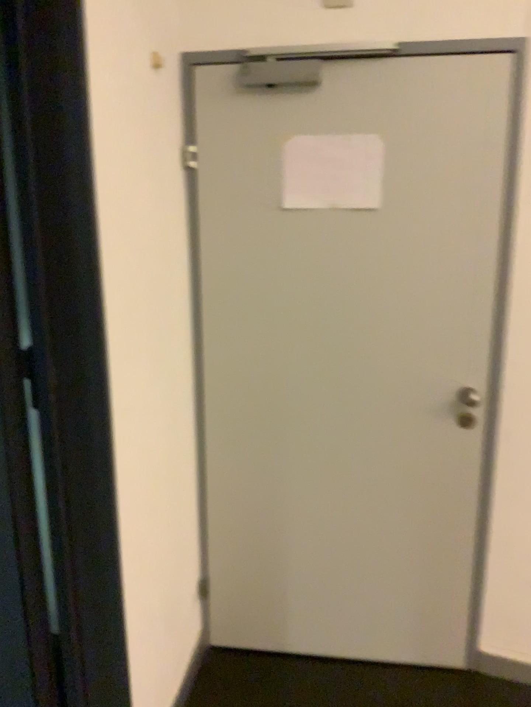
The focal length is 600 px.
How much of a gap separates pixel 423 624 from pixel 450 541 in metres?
0.34

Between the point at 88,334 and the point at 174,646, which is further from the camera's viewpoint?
the point at 174,646

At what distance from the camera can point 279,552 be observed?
212cm

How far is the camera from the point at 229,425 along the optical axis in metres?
2.04

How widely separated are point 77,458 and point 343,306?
3.09 ft

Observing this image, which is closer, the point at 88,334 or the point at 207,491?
the point at 88,334

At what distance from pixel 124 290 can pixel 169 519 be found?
0.82m

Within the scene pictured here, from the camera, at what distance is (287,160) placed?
1.81 metres

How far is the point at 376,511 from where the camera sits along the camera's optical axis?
2.04m

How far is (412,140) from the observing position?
1760 millimetres

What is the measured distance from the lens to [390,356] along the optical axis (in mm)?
1915

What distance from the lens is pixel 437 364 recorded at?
1901 mm

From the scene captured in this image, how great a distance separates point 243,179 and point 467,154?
26.3 inches

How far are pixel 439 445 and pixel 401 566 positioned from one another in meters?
0.47

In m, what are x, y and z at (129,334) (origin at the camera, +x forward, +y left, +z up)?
(1.57, 0.35, 0.03)

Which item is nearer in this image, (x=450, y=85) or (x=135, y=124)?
(x=135, y=124)

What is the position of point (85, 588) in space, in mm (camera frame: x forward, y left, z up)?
(1446, 432, -588)

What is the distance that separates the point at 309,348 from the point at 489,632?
1180mm

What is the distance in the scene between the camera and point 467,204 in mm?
1781

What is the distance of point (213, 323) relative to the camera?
197 cm

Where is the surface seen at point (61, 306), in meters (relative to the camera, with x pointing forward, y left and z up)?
(1.29, 0.44, 0.08)

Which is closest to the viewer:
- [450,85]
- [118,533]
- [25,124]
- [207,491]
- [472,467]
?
[25,124]

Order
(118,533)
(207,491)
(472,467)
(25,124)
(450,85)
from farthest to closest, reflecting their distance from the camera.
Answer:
1. (207,491)
2. (472,467)
3. (450,85)
4. (118,533)
5. (25,124)
